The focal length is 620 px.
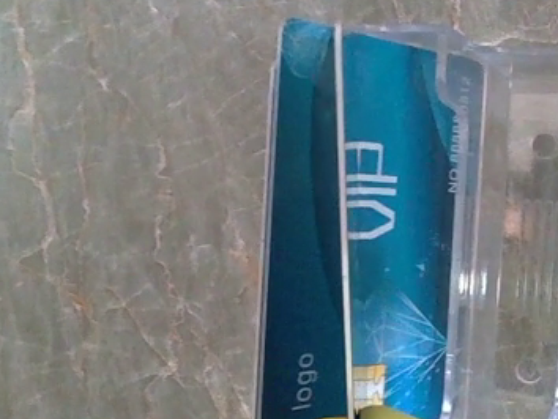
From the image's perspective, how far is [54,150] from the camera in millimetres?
286

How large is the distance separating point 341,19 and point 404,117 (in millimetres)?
112

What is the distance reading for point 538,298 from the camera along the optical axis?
199 mm

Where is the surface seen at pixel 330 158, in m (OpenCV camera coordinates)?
(0.010, -0.010, 0.117)

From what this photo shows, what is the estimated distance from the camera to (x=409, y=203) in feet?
0.435

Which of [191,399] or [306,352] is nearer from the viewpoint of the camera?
[306,352]

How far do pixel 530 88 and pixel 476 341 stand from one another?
3.46 inches

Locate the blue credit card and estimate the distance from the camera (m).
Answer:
(399, 230), 0.132 m

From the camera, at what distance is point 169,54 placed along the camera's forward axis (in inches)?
10.23

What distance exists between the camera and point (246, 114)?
0.246 meters

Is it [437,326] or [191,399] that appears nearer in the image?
[437,326]

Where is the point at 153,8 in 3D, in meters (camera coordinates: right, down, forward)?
(-0.051, -0.082, 0.262)

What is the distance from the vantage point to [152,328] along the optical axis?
0.267m

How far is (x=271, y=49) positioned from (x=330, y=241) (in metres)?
0.140

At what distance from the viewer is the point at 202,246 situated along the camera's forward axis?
25.6cm

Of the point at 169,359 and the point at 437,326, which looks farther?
the point at 169,359

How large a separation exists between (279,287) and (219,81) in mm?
148

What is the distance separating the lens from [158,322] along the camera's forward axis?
0.871 feet
